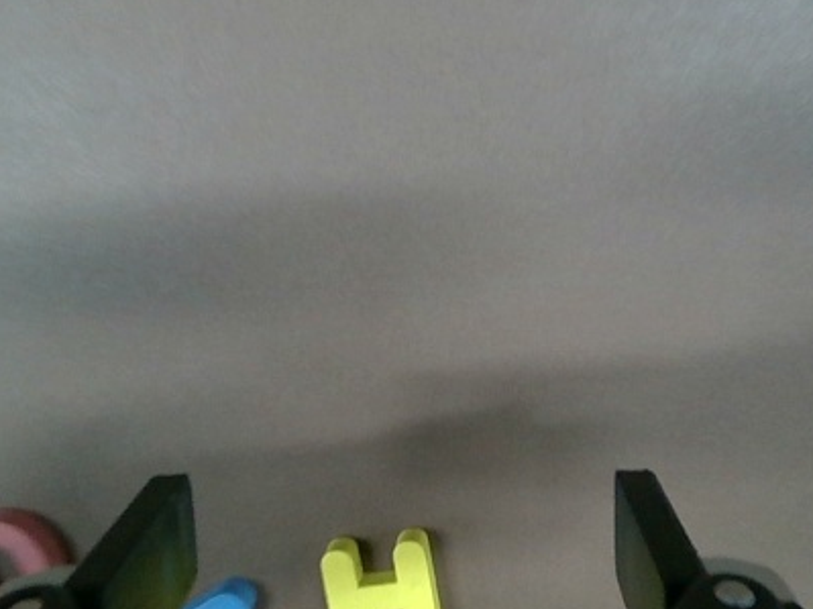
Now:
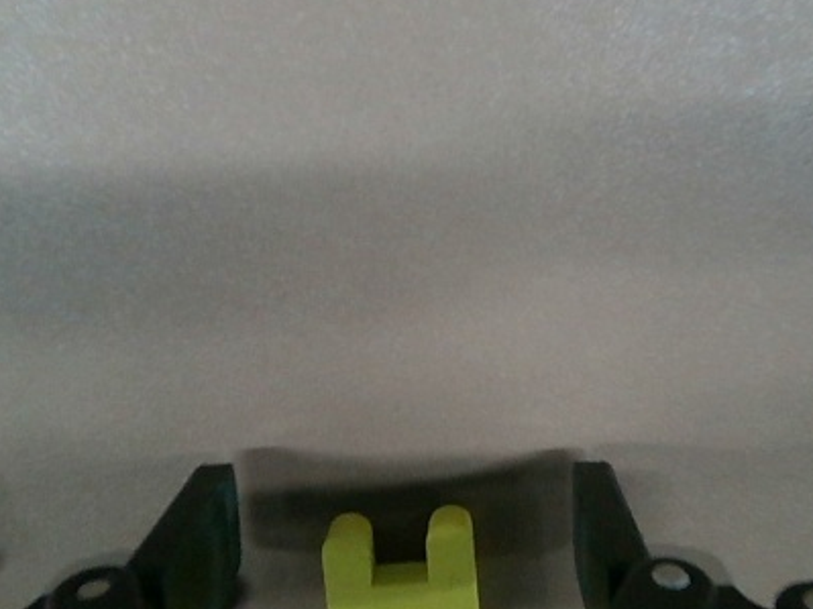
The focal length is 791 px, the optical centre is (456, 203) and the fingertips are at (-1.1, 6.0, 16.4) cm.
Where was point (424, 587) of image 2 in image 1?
[395, 586]
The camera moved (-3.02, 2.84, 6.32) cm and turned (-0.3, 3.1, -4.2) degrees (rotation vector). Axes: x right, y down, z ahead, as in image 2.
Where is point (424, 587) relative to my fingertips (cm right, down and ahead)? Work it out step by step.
Match in image 1: (395, 586)
Lens distortion: small
Corrected for the turn = (395, 586) rotated by (0.3, -3.1, 4.2) degrees = (324, 576)
Disparity in x = 324 − 424 = -100 px
Pixels from centre = 324 − 456 = -132 px
Depth = (focal length × move right − pixels from centre × move ahead) / disparity = (791 × (-3.02) − (-132) × 6.32) / (-100) = (-2388.82 − (-834.24)) / (-100) = -1554.58 / (-100) = 15.5 cm
Right of the camera = (x − centre x) × depth / focal length = (424 − 456) × 15.5 / 791 = -0.6 cm
Down from the camera = (y − centre y) × depth / focal length = (587 − 203) × 15.5 / 791 = 7.5 cm
Offset = (right, down, depth) − fingertips = (-0.6, 7.5, 15.5) − (-1.1, 6.0, 16.4) = (0.5, 1.5, -0.9) cm
Between the fingers? maybe
